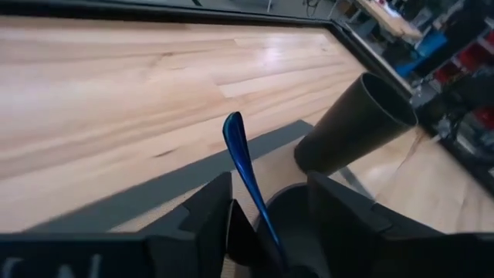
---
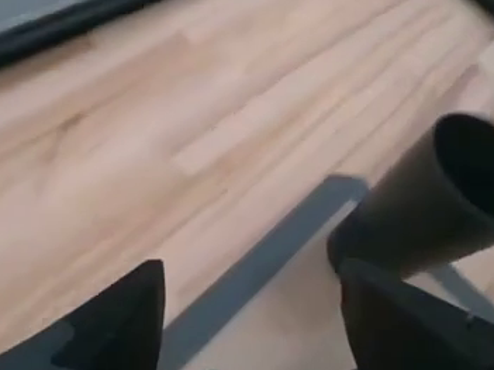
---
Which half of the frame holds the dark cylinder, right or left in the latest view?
right
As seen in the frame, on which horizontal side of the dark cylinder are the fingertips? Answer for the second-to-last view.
left
